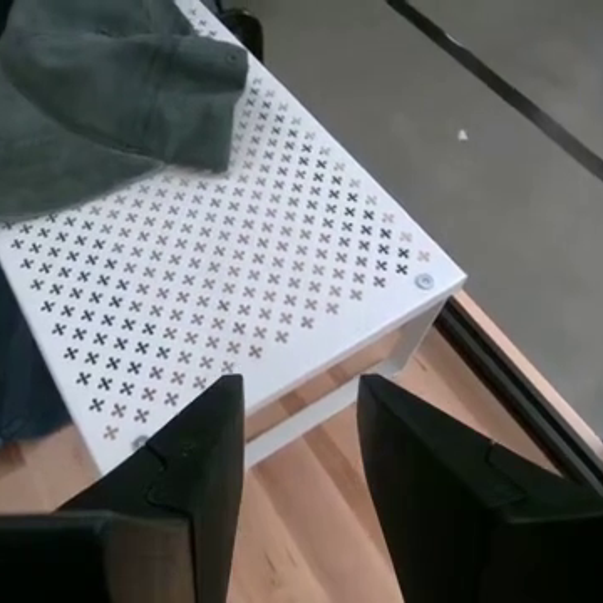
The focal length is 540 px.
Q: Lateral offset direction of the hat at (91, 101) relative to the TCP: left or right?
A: Hmm, left.
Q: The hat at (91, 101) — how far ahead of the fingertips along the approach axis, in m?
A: Close to 0.230 m.
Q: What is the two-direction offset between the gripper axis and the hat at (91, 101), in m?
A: Aligning the claw with the hat at (91, 101) in the end effector's frame takes 0.104 m left and 0.054 m up.
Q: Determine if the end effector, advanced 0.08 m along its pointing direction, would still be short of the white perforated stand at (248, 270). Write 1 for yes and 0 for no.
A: 1
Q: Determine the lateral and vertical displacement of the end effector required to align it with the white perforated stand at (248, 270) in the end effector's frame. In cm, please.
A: The gripper should go 1.5 cm left and 3.4 cm down.
